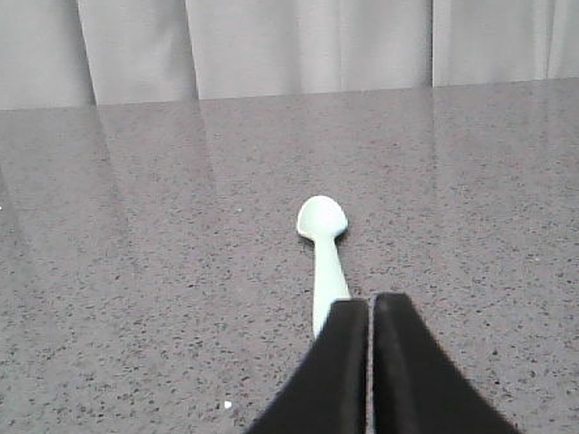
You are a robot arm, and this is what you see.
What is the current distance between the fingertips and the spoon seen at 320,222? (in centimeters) The distance separating the spoon seen at 320,222 from the fingertips is 29.0 centimeters.
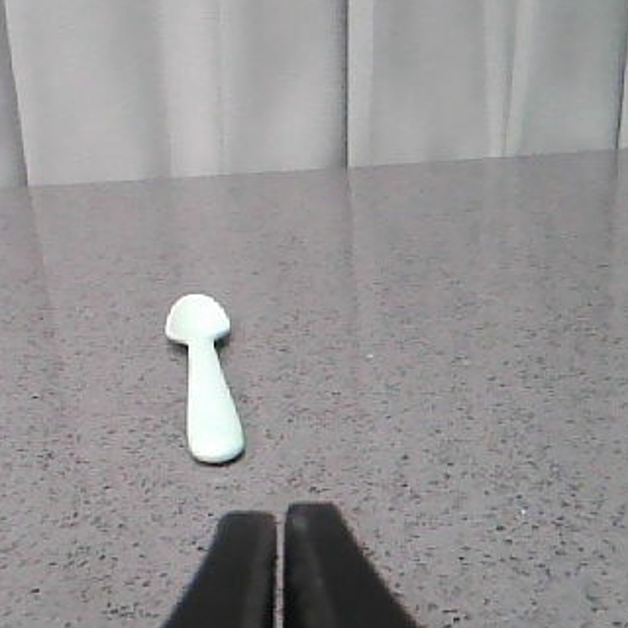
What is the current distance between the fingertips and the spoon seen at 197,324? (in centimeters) The distance separating the spoon seen at 197,324 from the fingertips is 36.6 centimeters.
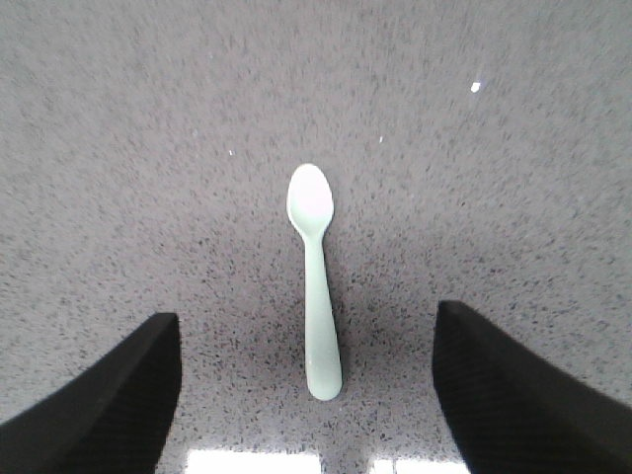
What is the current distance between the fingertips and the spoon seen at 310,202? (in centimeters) The distance separating the spoon seen at 310,202 from the fingertips is 23.0 centimeters.
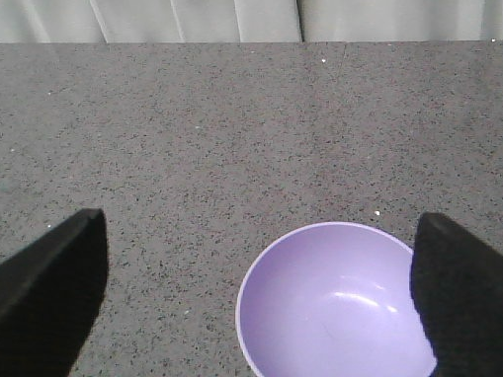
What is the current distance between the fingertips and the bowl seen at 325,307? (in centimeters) The distance separating the bowl seen at 325,307 from the fingertips is 26.5 centimeters.
